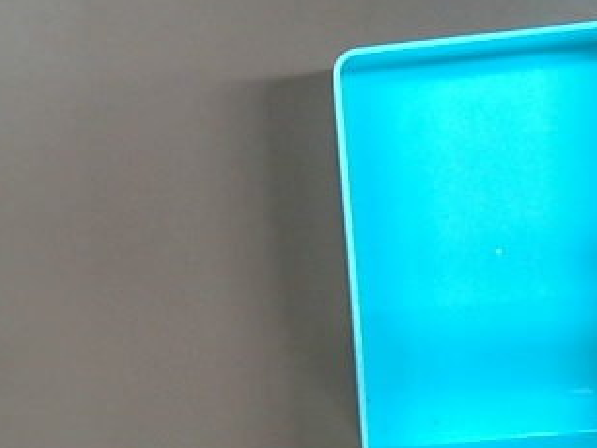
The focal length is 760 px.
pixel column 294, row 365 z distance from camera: 57.2 centimetres.
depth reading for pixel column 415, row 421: 58.7 centimetres.
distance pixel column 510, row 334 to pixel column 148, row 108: 31.6 centimetres.
